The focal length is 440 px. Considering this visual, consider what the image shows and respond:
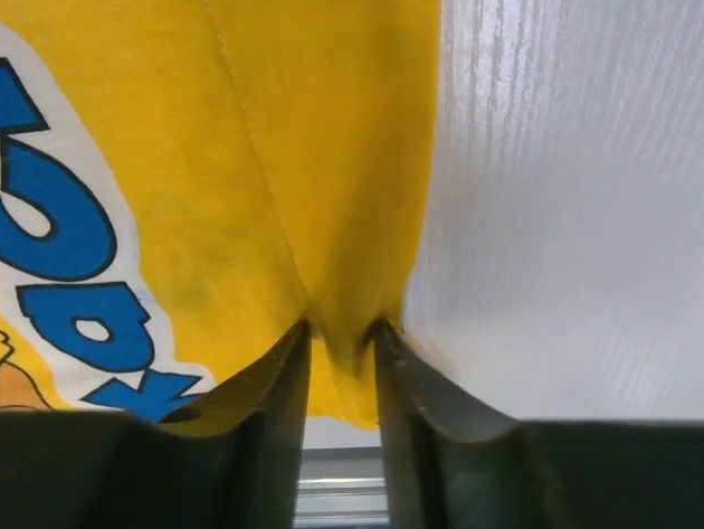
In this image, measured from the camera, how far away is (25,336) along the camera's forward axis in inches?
6.14

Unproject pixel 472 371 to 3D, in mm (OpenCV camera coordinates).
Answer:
(45, 41, 165)

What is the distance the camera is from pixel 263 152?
108 millimetres

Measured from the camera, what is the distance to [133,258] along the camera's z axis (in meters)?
0.132

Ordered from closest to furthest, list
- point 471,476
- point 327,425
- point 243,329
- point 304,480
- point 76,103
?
point 471,476, point 76,103, point 243,329, point 327,425, point 304,480

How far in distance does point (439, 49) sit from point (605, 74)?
0.038 metres

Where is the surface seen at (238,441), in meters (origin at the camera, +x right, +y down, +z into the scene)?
(-0.014, 0.021, 0.052)

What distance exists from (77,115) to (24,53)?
0.015m

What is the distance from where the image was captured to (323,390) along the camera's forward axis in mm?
172

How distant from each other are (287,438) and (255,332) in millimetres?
66

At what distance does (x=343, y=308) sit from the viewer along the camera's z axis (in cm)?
14.0

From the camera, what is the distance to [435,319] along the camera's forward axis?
147 mm

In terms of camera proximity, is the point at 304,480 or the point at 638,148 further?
the point at 304,480

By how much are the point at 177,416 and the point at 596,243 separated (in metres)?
0.117

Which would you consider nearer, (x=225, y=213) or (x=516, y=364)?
(x=225, y=213)

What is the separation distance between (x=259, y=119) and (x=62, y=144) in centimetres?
5.1

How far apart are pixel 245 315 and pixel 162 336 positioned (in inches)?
1.33

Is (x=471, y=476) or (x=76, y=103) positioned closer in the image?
(x=471, y=476)

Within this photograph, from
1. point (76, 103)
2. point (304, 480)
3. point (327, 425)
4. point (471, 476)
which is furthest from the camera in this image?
point (304, 480)

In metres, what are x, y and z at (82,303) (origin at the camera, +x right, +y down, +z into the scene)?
(-0.090, 0.013, 0.145)

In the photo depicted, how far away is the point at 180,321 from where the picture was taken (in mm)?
148

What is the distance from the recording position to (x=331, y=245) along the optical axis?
0.411 feet

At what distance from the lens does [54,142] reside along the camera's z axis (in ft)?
0.354
